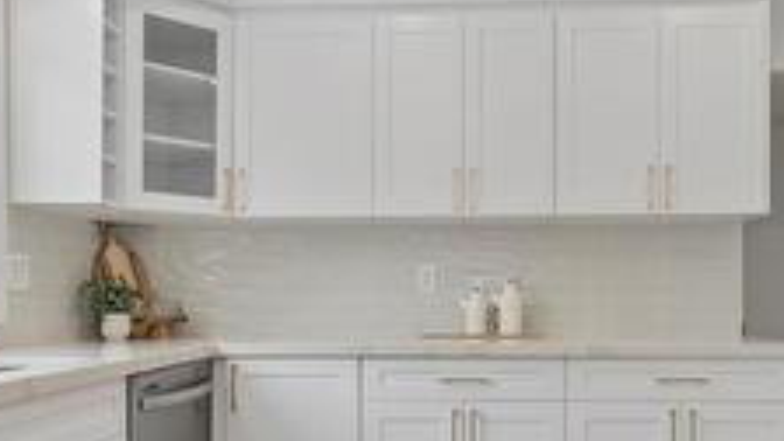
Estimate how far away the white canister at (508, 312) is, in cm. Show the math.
Opposite edges: (510, 280), (510, 338)
Physical span ≈ 23.8 cm
Span in the image = 338 - 280 = 58 px
Focal length ≈ 830 px
Depth = focal length × physical span / span in the image = 830 × 23.8 / 58 = 340.6 cm
